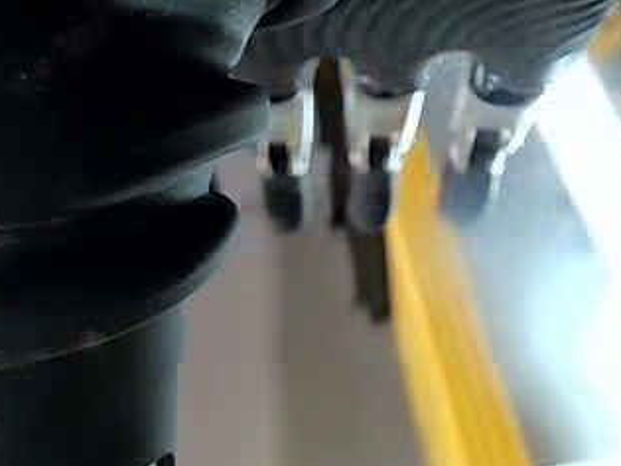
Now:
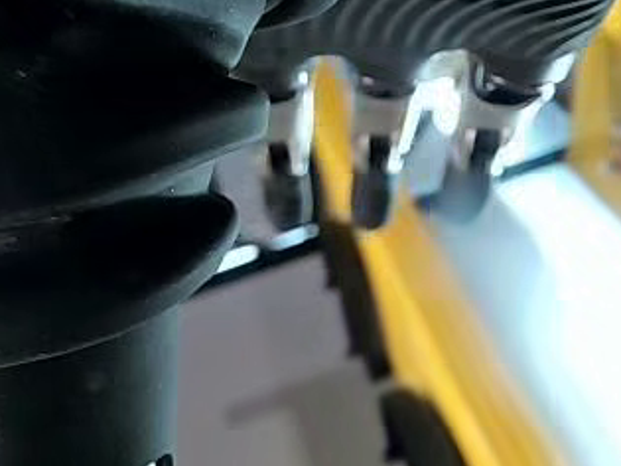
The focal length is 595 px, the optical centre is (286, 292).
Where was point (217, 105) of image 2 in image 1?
on the gripper
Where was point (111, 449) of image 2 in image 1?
on the gripper
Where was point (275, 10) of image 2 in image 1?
on the gripper
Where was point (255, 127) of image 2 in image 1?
on the gripper
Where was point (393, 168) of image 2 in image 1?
on the gripper
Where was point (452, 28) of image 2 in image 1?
on the gripper
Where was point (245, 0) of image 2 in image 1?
on the gripper
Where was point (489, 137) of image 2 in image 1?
on the gripper
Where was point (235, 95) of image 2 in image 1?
on the gripper
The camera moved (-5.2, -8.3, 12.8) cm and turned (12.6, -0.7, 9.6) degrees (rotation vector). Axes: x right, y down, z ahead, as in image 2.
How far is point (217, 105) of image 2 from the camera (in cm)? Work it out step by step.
Match in image 1: it moves with the camera, so can't triangulate
Depth ≈ 6.5 cm
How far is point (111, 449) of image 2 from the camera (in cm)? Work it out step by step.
Match in image 1: it moves with the camera, so can't triangulate
Depth ≈ 8.2 cm
